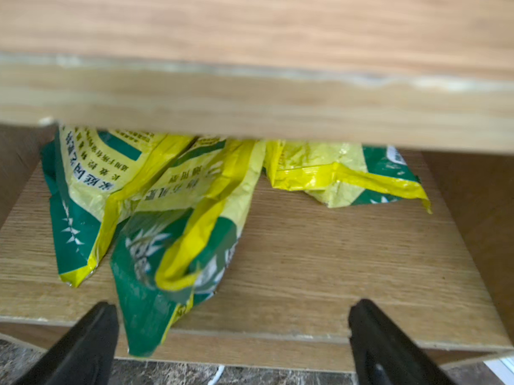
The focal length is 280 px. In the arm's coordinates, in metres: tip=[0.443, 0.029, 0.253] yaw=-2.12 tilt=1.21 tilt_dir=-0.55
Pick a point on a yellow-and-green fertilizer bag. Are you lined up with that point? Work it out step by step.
Yellow-and-green fertilizer bag: pixel (177, 230)
Spot straight below the gripper: (230, 318)
Offset right in the picture: about -0.018 m
Offset up in the picture: about 0.020 m
Picture right, in the arm's axes = (cos(yaw), sin(yaw)) = (cos(-2.12), sin(-2.12)) = (-0.522, -0.853)
Picture up, in the arm's axes = (-sin(yaw), cos(yaw)) = (0.853, -0.522)
Move = offset right * picture right + offset up * picture up = -0.018 * (-0.522, -0.853) + 0.020 * (0.853, -0.522) = (0.026, 0.005) m
Goal = tip + move = (0.443, 0.029) + (0.026, 0.005) = (0.469, 0.034) m
Distance to move = sqrt(0.026^2 + 0.005^2) = 0.026 m
Lined up (within 0.02 m)? 0.026 >= 0.02, so no
